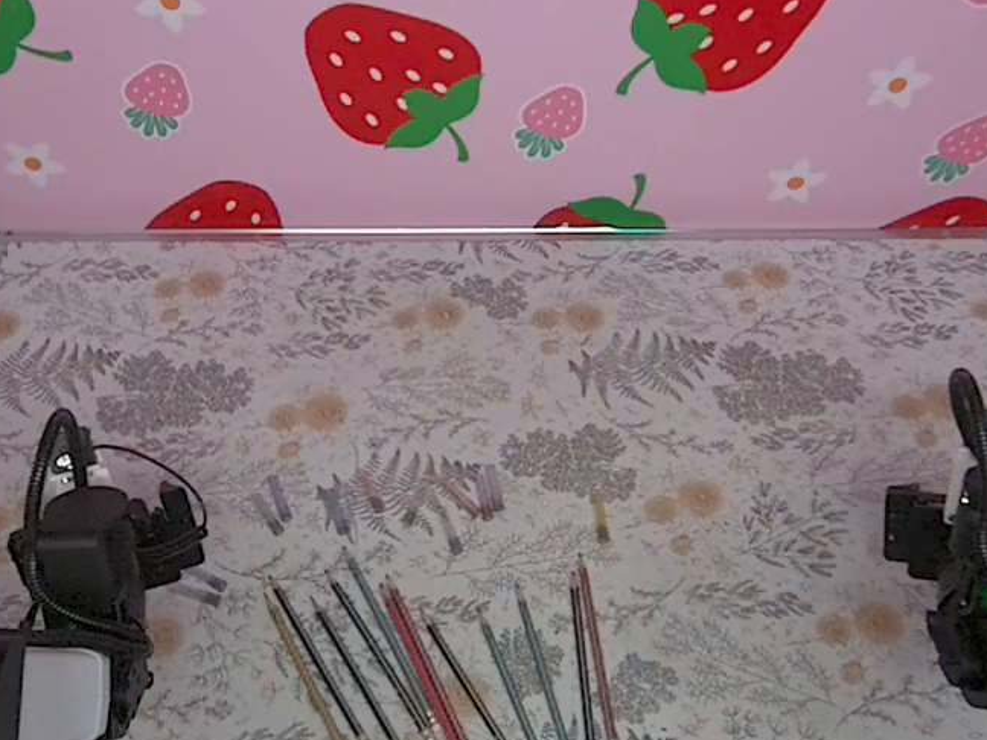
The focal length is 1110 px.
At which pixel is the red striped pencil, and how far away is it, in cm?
(454, 727), 89.0 cm
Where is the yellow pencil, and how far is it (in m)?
(285, 626), 0.949 m
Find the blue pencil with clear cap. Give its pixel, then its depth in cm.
(413, 688), 91.0 cm
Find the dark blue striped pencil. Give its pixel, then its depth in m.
(317, 609), 0.958 m
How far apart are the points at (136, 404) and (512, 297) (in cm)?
40.3
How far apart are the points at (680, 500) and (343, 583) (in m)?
0.32
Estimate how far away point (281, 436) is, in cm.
107.8
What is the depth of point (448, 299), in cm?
119.2
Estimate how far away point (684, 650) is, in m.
0.94
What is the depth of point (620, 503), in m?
1.03
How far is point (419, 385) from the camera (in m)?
1.11
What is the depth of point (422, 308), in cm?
118.2
